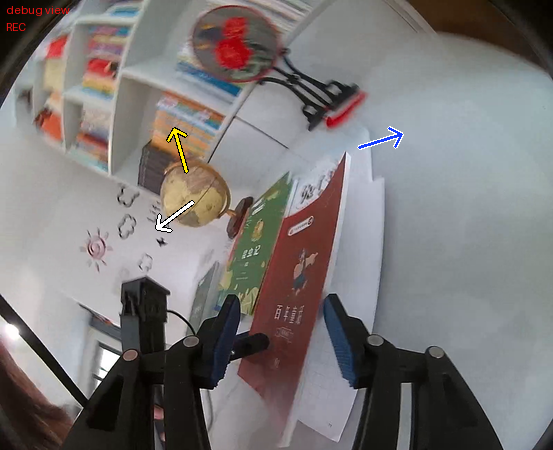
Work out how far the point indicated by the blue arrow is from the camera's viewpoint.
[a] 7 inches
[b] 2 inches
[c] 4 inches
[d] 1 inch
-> [a] 7 inches
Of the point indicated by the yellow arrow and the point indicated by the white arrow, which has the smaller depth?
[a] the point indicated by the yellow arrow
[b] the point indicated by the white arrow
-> [a] the point indicated by the yellow arrow
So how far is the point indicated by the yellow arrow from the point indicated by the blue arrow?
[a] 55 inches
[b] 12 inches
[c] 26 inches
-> [c] 26 inches
